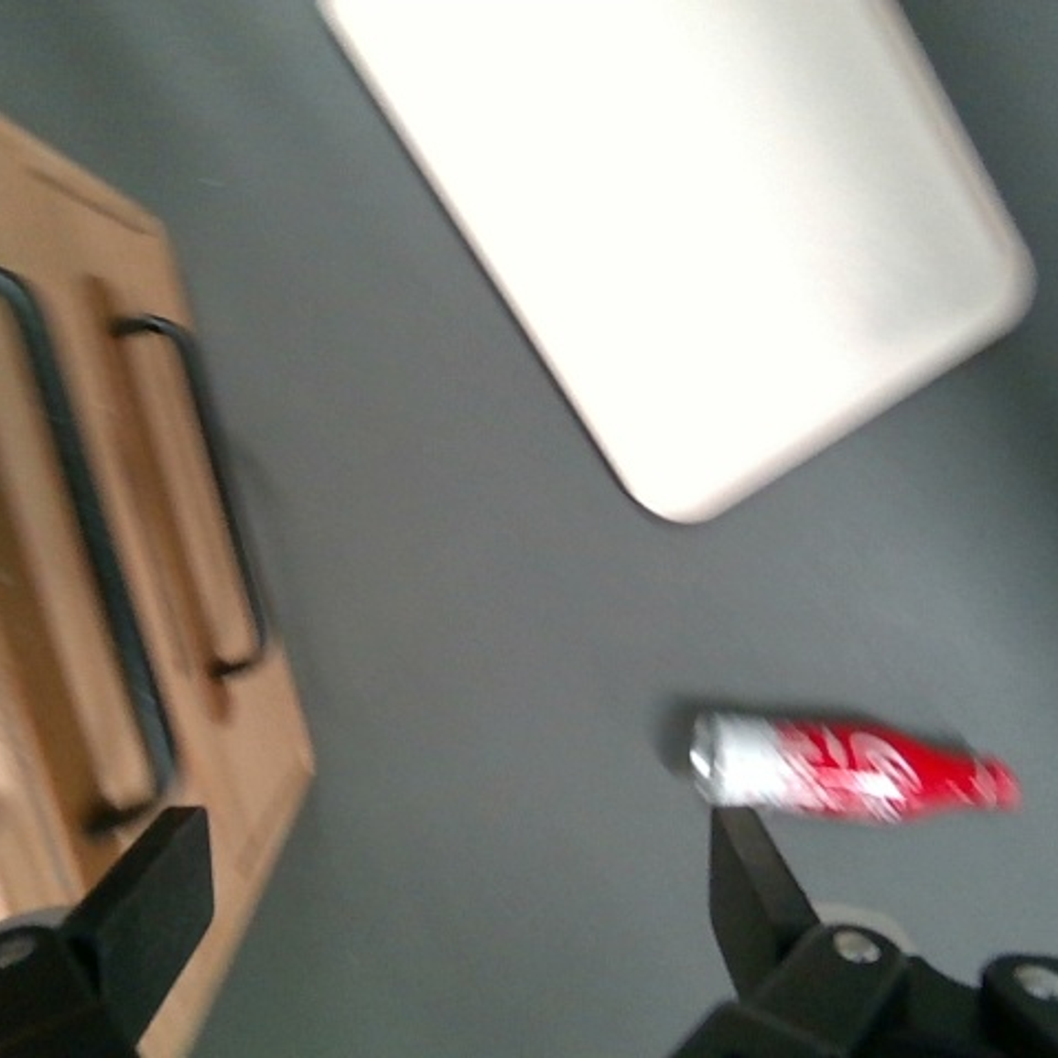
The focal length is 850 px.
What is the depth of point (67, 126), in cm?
48.4
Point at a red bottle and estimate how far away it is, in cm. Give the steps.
Location: (838, 770)
Opposite edges: (692, 758), (1017, 783)
Apparent size = √((1017 - 692)² + (783 - 758)²) = 326 px
Real size ≈ 20.7 cm
Depth = focal length · real size / apparent size = 850 · 20.7 / 326 = 54.0 cm
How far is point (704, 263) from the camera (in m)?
0.506
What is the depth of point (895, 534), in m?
0.531
